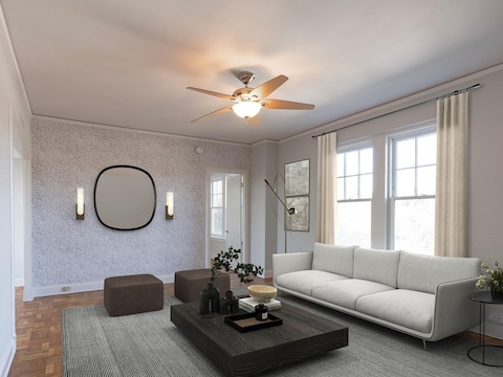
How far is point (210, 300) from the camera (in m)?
3.102
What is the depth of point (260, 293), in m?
3.064
